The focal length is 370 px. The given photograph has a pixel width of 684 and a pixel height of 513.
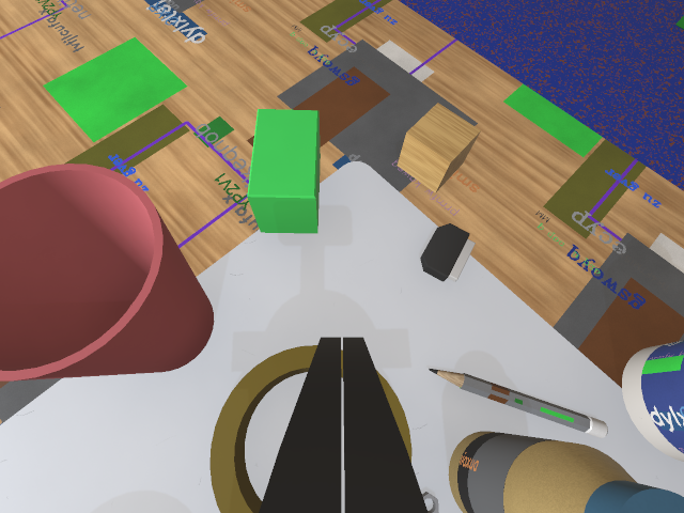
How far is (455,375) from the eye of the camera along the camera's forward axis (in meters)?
0.213

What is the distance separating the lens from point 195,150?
279mm

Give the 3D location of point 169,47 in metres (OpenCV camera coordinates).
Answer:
(-0.150, -0.181, 0.319)

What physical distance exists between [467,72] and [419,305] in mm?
218

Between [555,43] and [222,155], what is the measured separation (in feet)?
4.617

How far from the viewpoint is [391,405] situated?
7.48 inches

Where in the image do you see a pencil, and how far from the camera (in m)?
[526, 403], 0.207 m

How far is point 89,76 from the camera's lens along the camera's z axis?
0.994 ft

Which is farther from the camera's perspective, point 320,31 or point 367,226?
point 320,31

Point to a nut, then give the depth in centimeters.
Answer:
(435, 502), 19.0 centimeters

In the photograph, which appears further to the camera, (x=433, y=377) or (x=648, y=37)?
(x=648, y=37)

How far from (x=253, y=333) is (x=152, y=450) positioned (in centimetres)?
8.0

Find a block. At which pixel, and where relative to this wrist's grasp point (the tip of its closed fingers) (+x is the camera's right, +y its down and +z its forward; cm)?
(285, 171), offset (-3.3, -8.4, 7.4)

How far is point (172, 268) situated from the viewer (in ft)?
0.465

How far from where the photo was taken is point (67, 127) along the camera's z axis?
282 millimetres

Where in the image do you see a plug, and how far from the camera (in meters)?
[447,252], 0.240 meters

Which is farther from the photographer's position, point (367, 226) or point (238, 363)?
point (367, 226)

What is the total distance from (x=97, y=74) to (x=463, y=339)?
352 millimetres

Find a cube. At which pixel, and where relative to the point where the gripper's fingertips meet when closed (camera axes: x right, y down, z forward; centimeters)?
(436,146), offset (6.2, -10.7, 10.2)

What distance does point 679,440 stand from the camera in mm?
190

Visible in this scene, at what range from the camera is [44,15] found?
0.329 m

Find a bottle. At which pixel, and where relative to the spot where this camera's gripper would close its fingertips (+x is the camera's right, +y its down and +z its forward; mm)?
[546,479], offset (69, 41, -16)

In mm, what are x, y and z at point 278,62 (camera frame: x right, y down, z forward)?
(-55, -167, 317)
